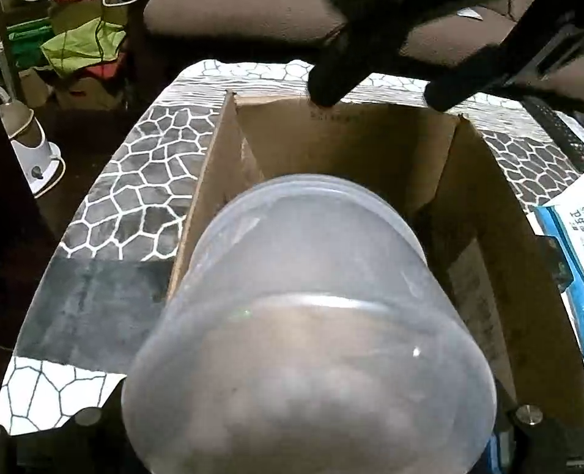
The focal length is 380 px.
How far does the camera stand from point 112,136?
104.3 centimetres

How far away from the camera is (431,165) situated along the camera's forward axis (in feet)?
0.809

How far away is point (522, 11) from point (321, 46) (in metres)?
0.942

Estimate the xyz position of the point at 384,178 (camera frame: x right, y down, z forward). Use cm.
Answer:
(6.5, -4.1, 25.7)

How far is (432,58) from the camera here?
84.9 cm

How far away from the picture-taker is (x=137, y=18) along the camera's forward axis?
87.9cm

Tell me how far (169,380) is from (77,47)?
125.7 cm

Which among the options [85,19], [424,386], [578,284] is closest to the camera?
[424,386]

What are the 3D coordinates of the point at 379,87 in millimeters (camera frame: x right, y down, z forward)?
(120, -209, 486)

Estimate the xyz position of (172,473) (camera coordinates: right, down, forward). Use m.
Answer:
(-0.026, 0.051, 0.067)

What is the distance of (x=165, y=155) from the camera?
0.355 meters

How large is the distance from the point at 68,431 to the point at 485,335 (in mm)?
194

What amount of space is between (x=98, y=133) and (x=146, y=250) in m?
0.989

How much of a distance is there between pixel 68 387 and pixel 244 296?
0.696 ft

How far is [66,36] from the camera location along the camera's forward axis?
2.969 ft

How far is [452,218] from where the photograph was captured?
236 millimetres

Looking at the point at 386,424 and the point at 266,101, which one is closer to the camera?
the point at 386,424

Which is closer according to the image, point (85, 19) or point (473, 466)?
point (473, 466)

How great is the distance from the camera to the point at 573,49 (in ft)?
0.383

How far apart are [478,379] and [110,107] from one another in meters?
1.339

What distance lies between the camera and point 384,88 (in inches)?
19.07

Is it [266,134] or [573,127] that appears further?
[573,127]

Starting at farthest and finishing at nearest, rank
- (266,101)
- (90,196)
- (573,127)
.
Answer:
(573,127) → (90,196) → (266,101)
